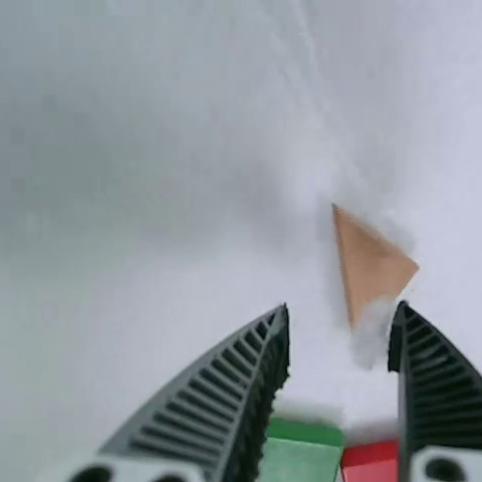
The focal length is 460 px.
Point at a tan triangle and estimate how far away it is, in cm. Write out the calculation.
Position in the image: (371, 263)
Edge pixels: (341, 266), (406, 256)
Size in pixels = sqrt((406 - 341)^2 + (266 - 256)^2) = 66 px
Actual size ≈ 2.1 cm
Distance = focal length * actual size / size in pixels = 460 * 2.1 / 66 = 14.6 cm
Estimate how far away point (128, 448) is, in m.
0.082
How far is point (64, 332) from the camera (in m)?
0.142
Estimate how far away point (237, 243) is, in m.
0.137
